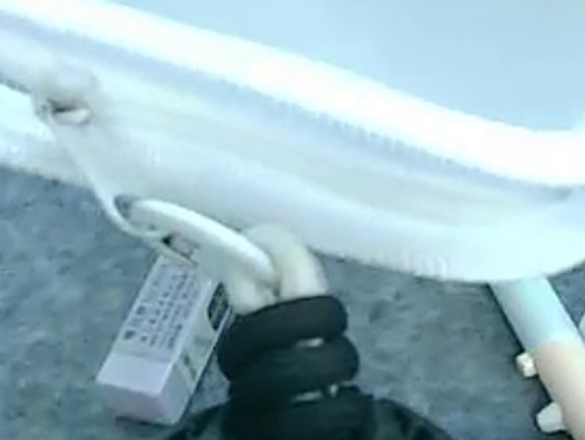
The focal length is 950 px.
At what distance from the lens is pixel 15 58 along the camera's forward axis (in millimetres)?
148

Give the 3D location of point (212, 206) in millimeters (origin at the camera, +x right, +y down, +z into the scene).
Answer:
(-12, -2, 143)

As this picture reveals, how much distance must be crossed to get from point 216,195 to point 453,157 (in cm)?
3.7

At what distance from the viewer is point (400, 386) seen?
20.4 centimetres

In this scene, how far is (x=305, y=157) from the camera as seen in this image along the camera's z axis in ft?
0.442

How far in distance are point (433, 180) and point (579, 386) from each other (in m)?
0.082

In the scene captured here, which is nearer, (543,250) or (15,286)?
(543,250)

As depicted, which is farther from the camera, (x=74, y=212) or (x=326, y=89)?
(x=74, y=212)

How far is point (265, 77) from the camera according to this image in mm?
131

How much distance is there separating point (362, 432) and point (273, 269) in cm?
2.6

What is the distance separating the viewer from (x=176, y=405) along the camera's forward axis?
20.2 centimetres

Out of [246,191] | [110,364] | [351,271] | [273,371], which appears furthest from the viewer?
[351,271]

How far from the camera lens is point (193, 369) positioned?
0.679 ft

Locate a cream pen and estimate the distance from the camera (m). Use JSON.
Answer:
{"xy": [564, 364], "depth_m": 0.193}

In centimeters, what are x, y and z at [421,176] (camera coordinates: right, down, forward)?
(1.8, -0.6, 12.9)

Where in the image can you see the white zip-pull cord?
[210,244]

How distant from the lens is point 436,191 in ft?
0.425

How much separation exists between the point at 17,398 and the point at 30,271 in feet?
0.117

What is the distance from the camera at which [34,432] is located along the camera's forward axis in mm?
210
